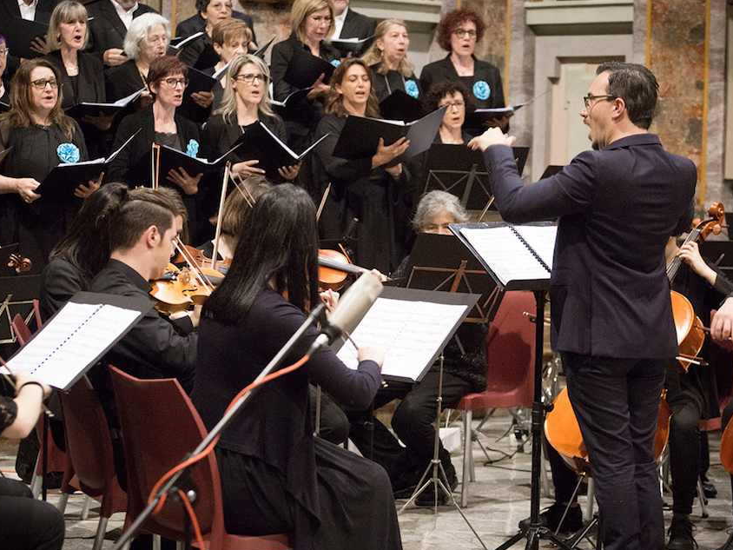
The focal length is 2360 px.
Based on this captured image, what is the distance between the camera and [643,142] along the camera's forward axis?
6.37 meters

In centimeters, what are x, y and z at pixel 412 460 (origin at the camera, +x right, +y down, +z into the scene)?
(19, 75, 961)

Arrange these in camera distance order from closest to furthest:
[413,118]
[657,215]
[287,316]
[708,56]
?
[287,316] → [657,215] → [413,118] → [708,56]

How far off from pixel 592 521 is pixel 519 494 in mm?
2014

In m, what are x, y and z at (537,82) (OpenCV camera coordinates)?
(1.35, -1.52, 18.74)

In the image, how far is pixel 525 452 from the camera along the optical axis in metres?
11.7

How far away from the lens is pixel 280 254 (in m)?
5.52

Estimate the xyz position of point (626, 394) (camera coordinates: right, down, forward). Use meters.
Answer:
(0.72, 0.33, 6.52)

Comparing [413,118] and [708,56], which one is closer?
[413,118]

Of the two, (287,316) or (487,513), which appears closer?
(287,316)

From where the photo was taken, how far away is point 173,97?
1058 centimetres

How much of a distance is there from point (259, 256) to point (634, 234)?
1.23 m

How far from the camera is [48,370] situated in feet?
18.2

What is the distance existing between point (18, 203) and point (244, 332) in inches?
188

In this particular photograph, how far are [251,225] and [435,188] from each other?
17.7ft

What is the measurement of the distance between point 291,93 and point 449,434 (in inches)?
90.9

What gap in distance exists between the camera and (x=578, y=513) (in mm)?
8603

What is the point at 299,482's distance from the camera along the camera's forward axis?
18.0 ft

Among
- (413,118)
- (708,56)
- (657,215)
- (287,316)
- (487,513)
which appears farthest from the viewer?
(708,56)

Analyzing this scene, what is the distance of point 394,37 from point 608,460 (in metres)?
6.31

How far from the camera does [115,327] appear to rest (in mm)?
5715

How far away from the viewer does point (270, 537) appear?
5.52m

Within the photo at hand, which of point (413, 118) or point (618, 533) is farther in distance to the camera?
point (413, 118)
